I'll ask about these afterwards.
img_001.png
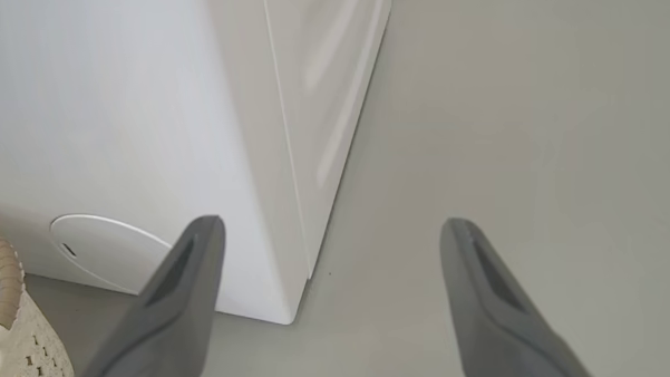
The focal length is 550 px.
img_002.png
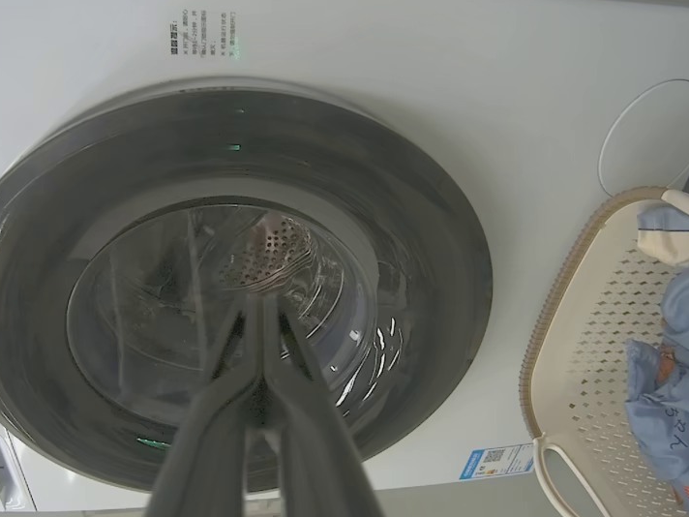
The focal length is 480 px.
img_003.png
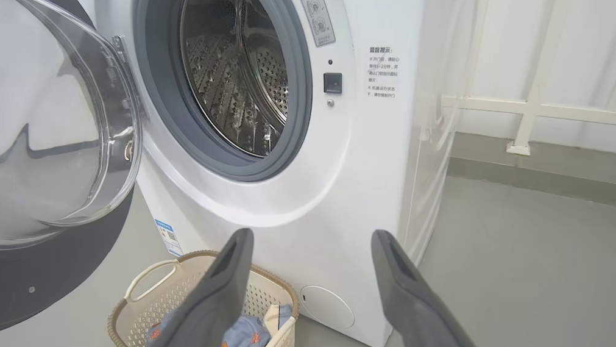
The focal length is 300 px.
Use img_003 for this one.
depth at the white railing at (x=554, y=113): 983 mm
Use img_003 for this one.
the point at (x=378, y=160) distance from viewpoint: 345 mm
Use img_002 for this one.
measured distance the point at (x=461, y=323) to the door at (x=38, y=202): 370 mm
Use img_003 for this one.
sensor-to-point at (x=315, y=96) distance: 377 mm
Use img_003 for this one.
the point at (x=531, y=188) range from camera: 967 mm
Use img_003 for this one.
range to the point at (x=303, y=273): 505 mm
